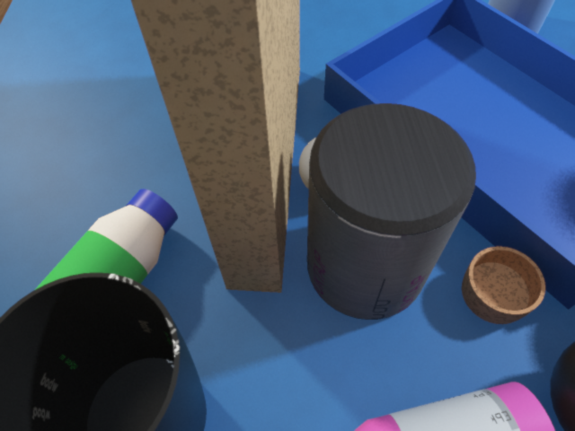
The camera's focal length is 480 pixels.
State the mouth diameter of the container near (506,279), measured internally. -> 38 millimeters.
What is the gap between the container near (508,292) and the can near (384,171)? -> 21 millimeters.
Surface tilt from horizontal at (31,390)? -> 87 deg.
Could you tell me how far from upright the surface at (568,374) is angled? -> 14 deg.
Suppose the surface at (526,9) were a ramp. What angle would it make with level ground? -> 89 deg.
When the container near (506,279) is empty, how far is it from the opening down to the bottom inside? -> 16 millimeters.
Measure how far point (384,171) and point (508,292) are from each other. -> 137 millimeters.
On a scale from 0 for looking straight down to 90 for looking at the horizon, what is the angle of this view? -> 32 deg.
